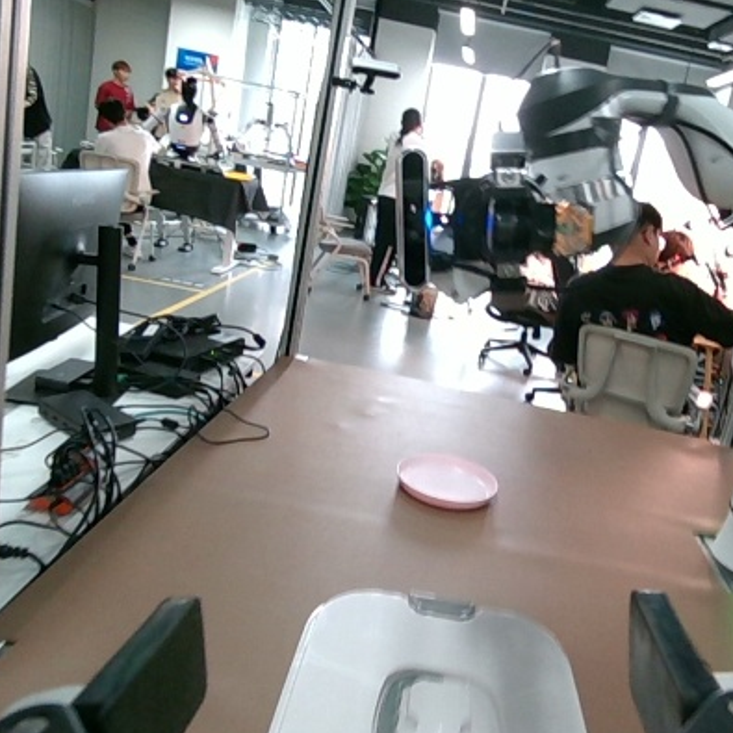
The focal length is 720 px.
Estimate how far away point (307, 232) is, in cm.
174.7
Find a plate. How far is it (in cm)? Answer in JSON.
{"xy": [450, 483], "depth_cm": 126.6}
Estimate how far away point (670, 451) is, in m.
1.73
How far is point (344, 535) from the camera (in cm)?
106.0
